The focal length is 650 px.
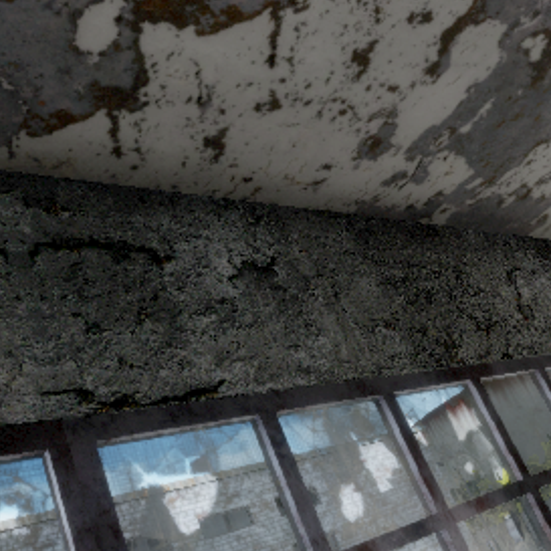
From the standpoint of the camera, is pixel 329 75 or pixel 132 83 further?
pixel 329 75

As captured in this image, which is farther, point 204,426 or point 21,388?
point 204,426

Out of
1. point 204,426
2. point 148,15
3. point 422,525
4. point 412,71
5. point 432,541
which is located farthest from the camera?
point 432,541

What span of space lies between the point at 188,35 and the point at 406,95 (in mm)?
1980

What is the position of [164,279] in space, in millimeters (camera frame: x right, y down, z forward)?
(-760, 56, 4698)

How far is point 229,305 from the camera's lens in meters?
4.88

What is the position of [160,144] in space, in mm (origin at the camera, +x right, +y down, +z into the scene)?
(-788, -901, 4837)

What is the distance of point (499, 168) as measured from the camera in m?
6.89

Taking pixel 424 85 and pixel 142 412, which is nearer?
pixel 142 412

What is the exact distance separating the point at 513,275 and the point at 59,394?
19.4 feet

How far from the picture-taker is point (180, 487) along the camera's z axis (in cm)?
2978

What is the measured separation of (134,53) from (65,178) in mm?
1112

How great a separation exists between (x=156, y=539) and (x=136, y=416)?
3896 cm

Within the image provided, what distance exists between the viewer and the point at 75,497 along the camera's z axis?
3.46 m

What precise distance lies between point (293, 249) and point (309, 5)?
6.77 feet

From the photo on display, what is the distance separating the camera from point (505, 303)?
287 inches

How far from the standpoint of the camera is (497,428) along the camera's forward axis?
19.1 feet

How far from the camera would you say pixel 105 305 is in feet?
14.1

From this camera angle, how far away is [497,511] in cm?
5873

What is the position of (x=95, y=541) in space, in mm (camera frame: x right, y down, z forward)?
(-927, 1407, 3364)

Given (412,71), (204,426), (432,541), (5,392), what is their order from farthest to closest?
(432,541)
(412,71)
(204,426)
(5,392)

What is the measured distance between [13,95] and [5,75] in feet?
0.49

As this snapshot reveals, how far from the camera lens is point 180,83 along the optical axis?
4447 mm
